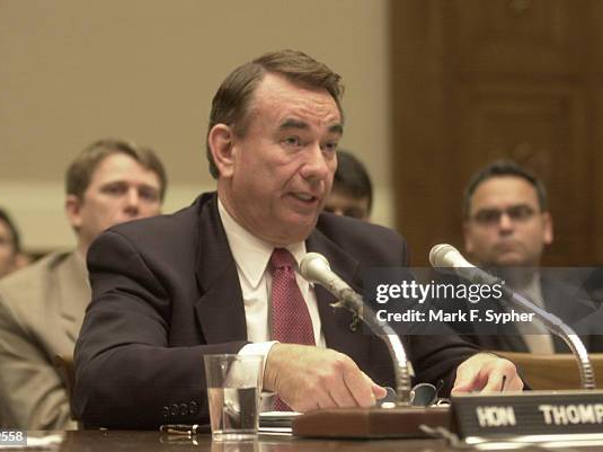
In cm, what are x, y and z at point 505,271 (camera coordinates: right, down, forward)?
(37, 8, 496)

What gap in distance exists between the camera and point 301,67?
5601 mm

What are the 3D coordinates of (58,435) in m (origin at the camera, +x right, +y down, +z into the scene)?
(-0.37, 0.32, 4.21)

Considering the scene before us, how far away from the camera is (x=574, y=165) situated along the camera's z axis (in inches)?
476

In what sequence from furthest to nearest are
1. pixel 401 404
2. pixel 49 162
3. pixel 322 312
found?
1. pixel 49 162
2. pixel 322 312
3. pixel 401 404

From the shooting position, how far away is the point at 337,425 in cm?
386

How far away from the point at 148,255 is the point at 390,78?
671 cm

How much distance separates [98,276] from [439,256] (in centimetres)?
100

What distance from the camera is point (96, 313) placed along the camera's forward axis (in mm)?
5109

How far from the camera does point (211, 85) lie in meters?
11.6

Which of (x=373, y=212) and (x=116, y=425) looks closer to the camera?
(x=116, y=425)

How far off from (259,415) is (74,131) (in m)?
7.32

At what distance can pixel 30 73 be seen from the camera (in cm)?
1159

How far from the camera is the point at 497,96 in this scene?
40.1 ft

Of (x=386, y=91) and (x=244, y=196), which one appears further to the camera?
(x=386, y=91)

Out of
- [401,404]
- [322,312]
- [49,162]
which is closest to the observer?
[401,404]

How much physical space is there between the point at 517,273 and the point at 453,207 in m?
6.71

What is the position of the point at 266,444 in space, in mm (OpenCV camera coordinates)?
(-47, 297, 3734)

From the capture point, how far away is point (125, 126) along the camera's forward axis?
11.6 m

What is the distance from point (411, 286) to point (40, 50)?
6.97 meters

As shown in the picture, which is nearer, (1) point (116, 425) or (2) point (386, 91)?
(1) point (116, 425)

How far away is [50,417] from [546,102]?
5309 millimetres

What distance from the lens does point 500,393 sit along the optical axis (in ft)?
11.5
